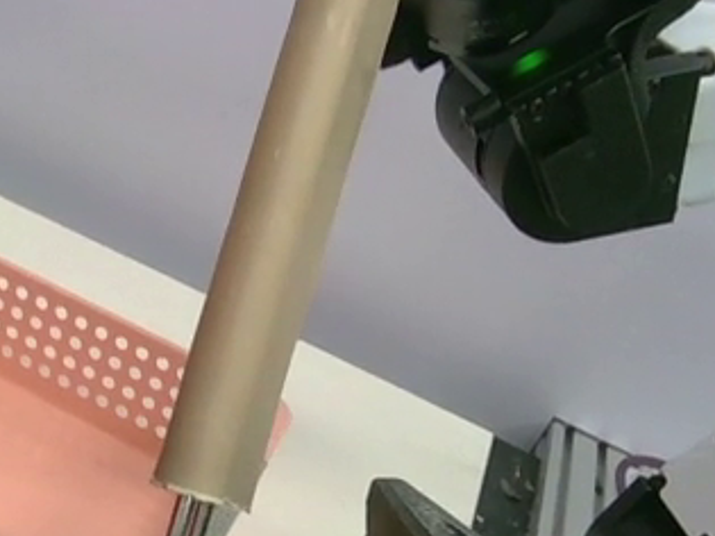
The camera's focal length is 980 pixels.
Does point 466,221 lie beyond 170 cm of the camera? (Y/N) N
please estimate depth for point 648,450 87.5 cm
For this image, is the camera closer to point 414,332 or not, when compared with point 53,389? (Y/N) N
